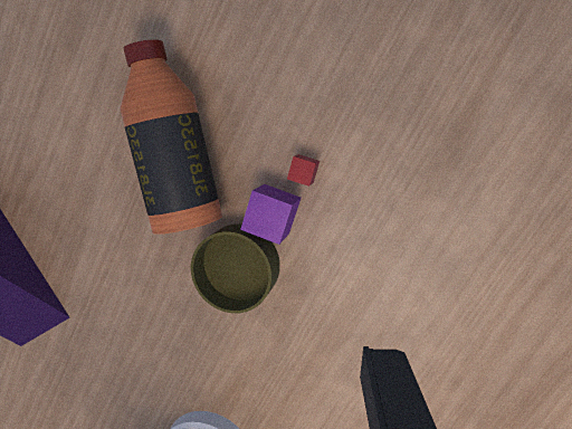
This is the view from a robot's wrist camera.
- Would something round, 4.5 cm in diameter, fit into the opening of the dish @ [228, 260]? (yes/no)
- yes
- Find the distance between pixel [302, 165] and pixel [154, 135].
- 11.1 cm
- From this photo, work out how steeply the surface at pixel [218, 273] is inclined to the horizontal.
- 0°
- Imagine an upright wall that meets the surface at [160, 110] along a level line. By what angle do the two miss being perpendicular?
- 29°
